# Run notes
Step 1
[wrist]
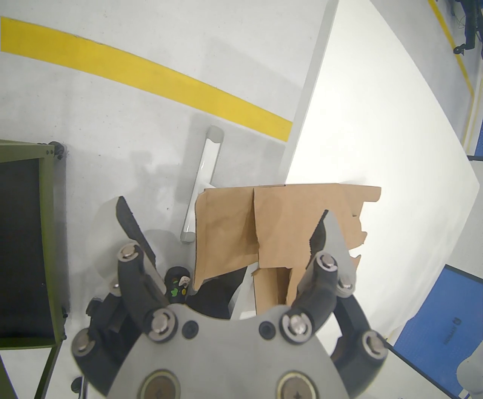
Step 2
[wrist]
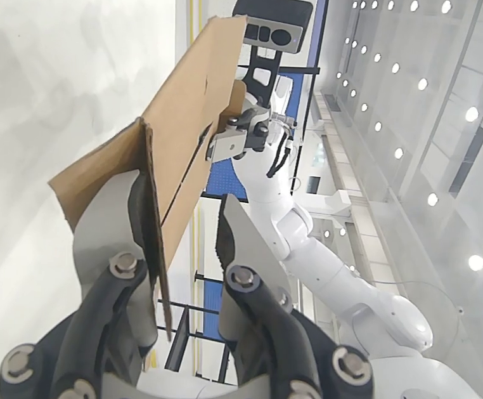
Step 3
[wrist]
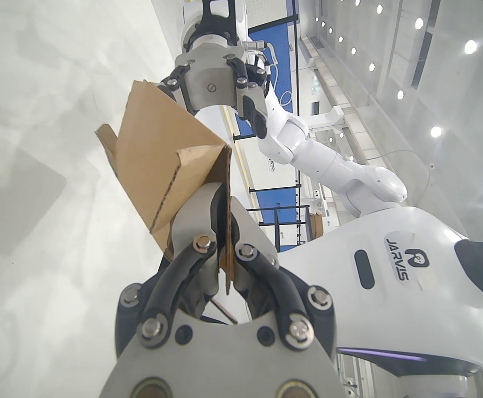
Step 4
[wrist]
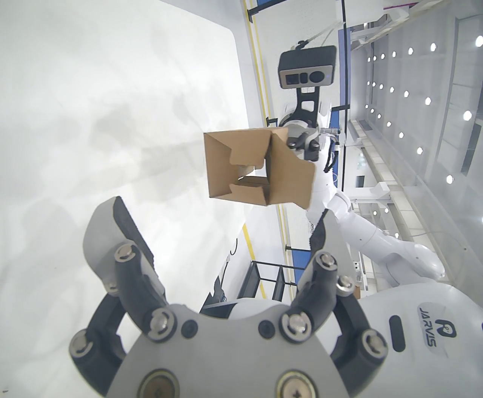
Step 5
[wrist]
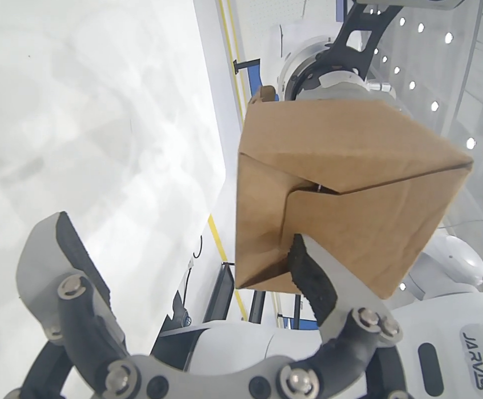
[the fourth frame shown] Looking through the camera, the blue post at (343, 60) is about 211.2 centimetres away.
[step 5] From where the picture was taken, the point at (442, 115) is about 476.1 centimetres away.
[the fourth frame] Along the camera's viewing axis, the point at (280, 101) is 263.8 centimetres out.
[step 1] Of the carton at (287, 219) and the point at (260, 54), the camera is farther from the point at (260, 54).
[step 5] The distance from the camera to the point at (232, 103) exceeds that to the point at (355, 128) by 267.8 centimetres.
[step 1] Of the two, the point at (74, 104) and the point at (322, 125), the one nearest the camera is the point at (322, 125).
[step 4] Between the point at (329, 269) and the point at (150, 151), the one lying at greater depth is the point at (150, 151).
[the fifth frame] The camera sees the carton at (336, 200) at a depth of 10.1 centimetres.
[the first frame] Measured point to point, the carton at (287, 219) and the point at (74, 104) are 75.1 centimetres apart.
